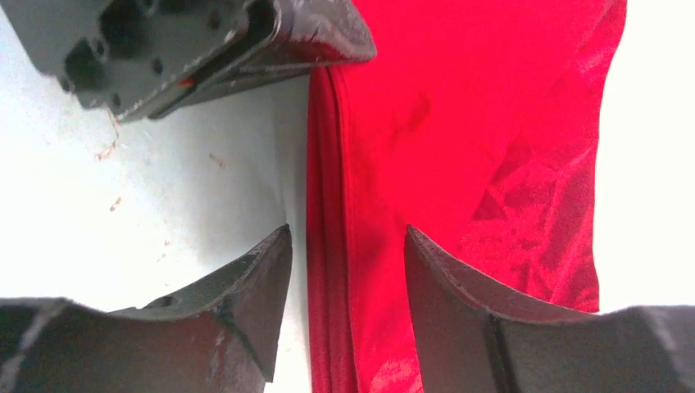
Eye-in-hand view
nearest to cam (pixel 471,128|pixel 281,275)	pixel 281,275
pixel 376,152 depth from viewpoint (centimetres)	16.9
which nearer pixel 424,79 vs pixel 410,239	pixel 410,239
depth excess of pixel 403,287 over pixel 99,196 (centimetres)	6.7
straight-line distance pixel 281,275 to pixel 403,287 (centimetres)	8.6
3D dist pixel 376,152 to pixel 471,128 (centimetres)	6.3
